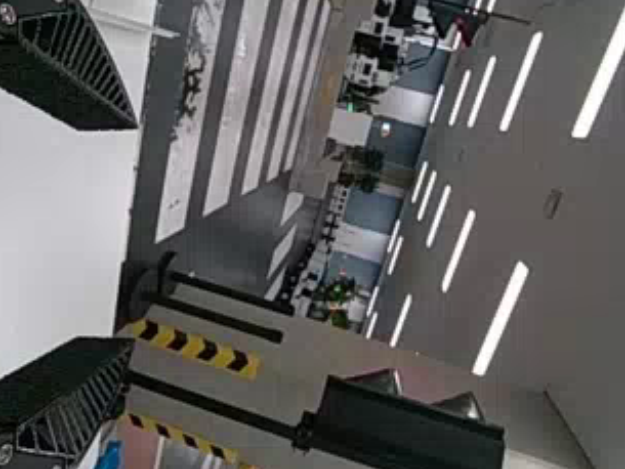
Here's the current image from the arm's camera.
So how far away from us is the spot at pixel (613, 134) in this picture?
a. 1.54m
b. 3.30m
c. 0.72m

b

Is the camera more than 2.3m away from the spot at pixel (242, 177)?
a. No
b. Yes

b

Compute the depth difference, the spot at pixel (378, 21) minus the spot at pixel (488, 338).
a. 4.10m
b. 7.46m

a

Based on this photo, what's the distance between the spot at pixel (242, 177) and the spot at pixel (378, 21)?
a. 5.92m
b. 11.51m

a

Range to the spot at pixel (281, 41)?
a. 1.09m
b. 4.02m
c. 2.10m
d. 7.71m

b

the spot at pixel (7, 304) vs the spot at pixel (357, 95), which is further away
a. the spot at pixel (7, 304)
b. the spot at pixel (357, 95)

b

